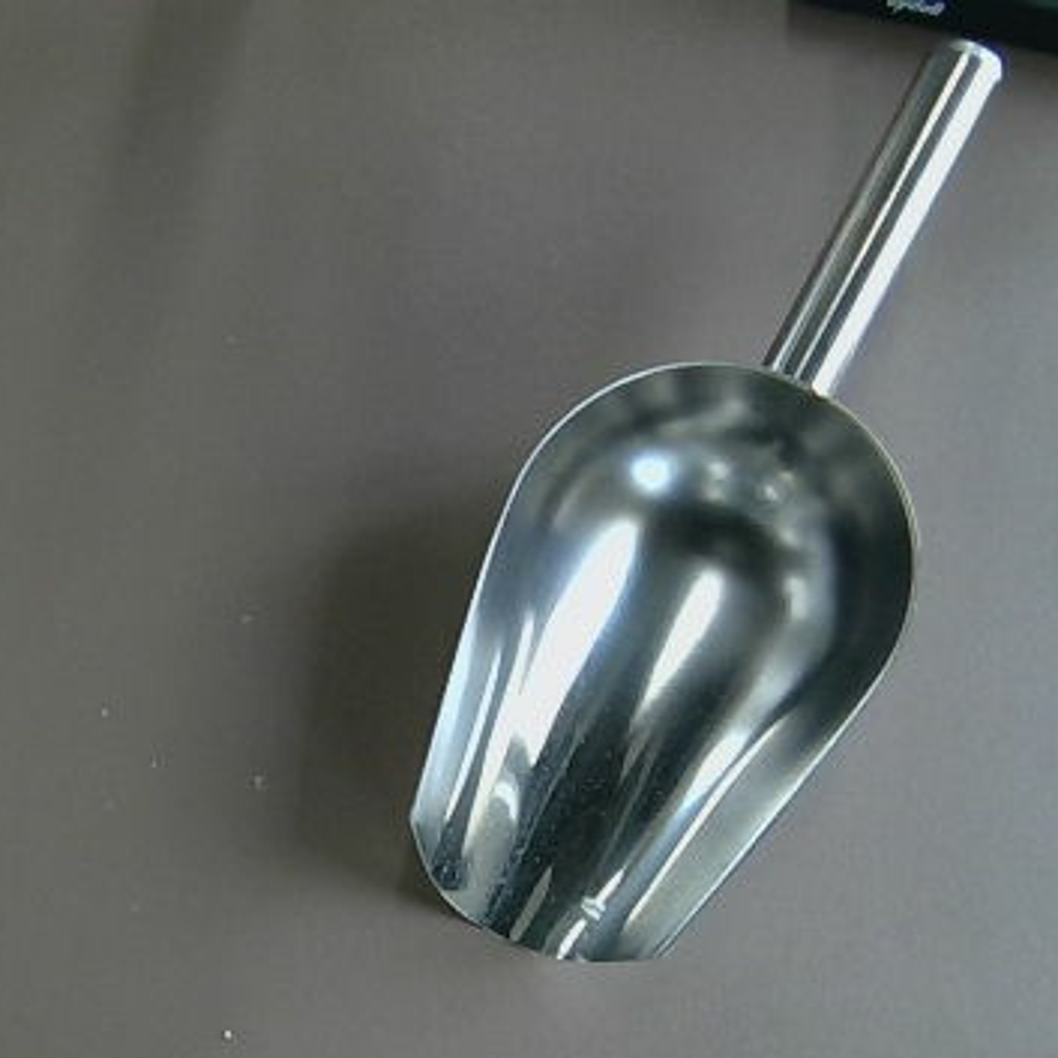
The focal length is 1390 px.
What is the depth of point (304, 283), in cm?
37.5
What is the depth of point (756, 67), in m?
0.39
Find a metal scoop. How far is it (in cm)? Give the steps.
Pixel: (696, 570)
Edges: (550, 952), (849, 204)
Size in pixels = sqrt((849 - 550)**2 + (952 - 204)**2) = 806 px
Real size ~ 19.2 cm
Depth = focal length * real size / size in pixels = 1390 * 19.2 / 806 = 33.1 cm
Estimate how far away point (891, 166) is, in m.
0.32
